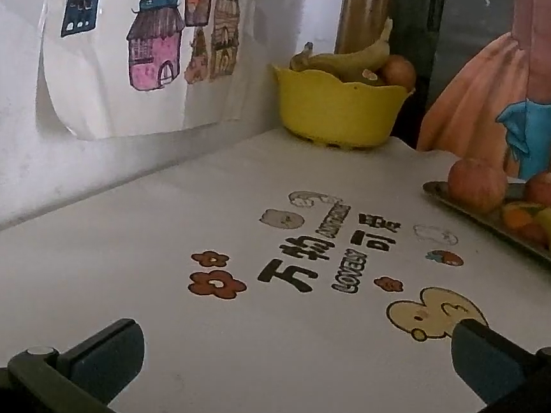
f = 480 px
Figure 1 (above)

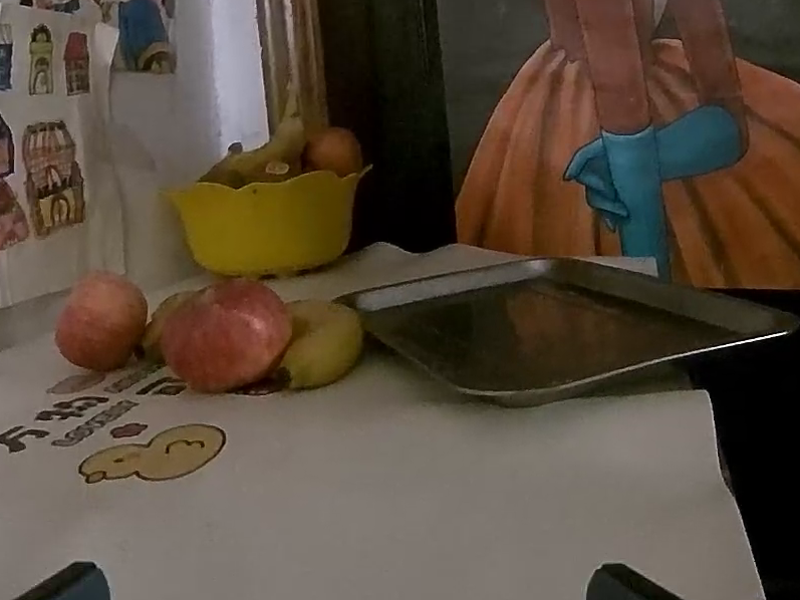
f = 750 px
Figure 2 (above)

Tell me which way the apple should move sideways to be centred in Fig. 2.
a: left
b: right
b
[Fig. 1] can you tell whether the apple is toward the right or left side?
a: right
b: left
a
